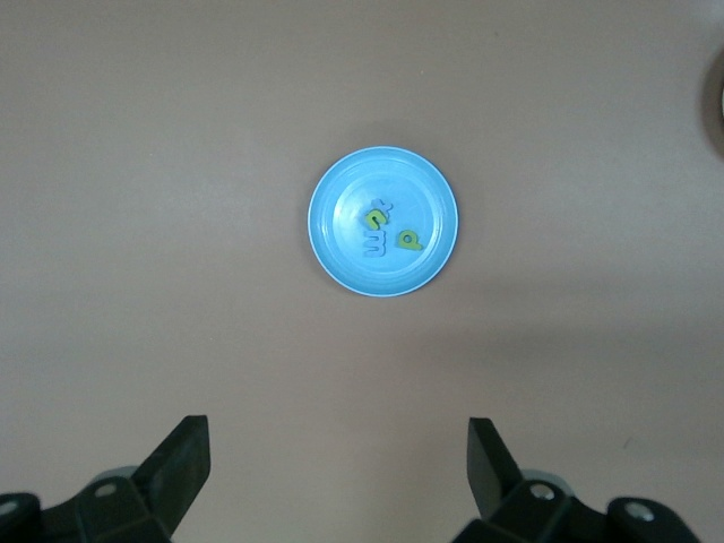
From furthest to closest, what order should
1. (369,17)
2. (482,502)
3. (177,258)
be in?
(177,258), (369,17), (482,502)

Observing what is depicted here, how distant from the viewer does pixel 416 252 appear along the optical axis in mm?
602

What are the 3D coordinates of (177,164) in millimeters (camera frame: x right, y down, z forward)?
(-261, -155, 604)

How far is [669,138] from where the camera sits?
58.5 cm

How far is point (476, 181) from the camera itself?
597mm

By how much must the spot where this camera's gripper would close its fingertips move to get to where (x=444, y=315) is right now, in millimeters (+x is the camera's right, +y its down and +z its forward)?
(120, -8, 452)

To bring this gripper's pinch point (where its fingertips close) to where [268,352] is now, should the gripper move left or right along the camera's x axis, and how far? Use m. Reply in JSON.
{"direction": "left", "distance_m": 0.128}

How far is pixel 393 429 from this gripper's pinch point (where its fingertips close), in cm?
50.0

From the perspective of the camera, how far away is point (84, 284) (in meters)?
0.624

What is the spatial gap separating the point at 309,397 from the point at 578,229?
17.56 inches

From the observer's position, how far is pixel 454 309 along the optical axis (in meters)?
0.615

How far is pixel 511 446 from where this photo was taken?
633 mm

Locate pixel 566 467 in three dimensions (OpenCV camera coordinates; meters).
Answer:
(0.292, 0.279, 0.634)

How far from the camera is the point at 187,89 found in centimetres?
59.3

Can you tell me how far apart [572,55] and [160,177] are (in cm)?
58.3

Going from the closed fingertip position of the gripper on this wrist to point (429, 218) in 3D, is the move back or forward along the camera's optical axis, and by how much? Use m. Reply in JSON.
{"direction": "forward", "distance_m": 0.434}

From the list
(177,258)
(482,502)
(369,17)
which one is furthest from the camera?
(177,258)

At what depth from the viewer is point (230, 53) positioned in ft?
1.927

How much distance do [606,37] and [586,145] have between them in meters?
0.140

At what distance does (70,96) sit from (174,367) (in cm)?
40.2

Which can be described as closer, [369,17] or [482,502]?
[482,502]

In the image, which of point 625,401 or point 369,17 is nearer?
point 369,17

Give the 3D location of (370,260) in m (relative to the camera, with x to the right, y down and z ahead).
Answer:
(0.007, -0.022, 0.608)

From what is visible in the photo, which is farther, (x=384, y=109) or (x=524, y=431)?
(x=524, y=431)

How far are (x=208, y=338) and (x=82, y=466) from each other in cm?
28.2

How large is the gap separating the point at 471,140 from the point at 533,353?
309 mm

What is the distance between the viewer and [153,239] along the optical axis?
0.615 metres
